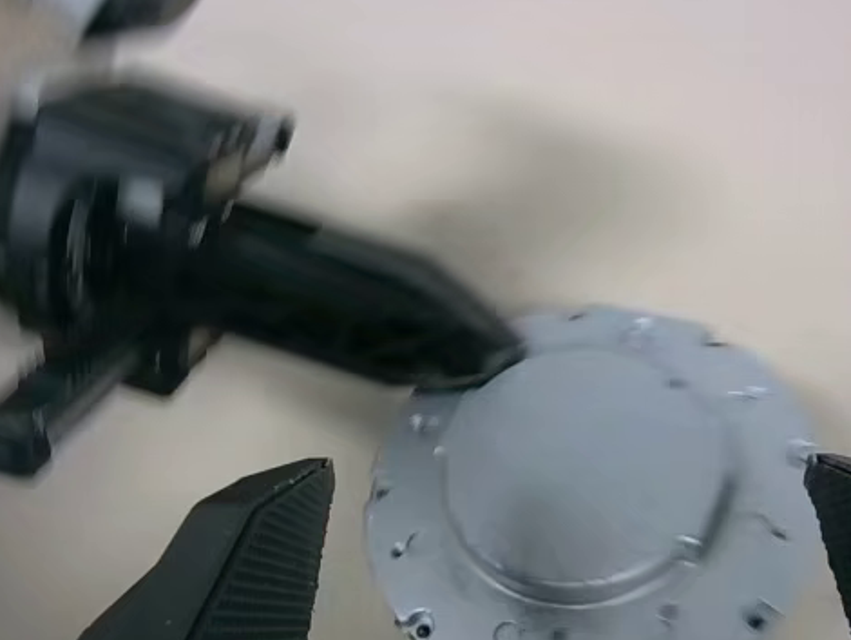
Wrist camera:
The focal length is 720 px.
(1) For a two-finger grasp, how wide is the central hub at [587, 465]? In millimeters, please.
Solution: About 57 millimeters, judging by the image.
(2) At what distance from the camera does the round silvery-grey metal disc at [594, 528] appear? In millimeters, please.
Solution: The camera is 139 millimeters from the round silvery-grey metal disc at [594, 528].
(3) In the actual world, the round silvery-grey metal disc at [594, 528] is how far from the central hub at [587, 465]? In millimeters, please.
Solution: It's about 13 millimeters.
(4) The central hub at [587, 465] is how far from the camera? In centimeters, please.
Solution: About 14.5 centimeters from the camera.
